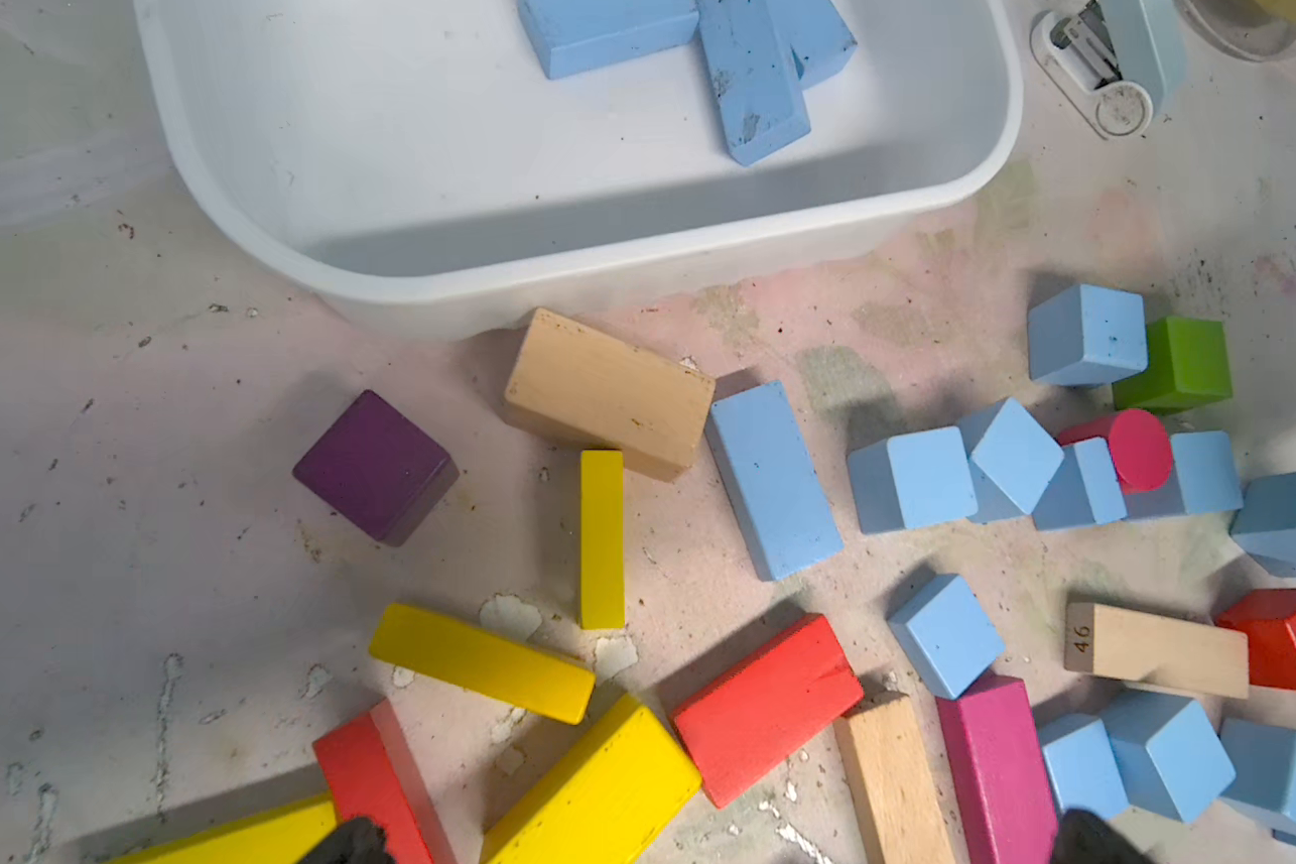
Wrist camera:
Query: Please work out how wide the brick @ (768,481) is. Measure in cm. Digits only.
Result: 3.1
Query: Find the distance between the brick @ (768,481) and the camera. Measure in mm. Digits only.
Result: 229
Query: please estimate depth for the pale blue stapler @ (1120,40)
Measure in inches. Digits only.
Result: 11.4
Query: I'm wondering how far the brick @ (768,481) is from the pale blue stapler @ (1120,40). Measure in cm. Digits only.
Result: 24.1
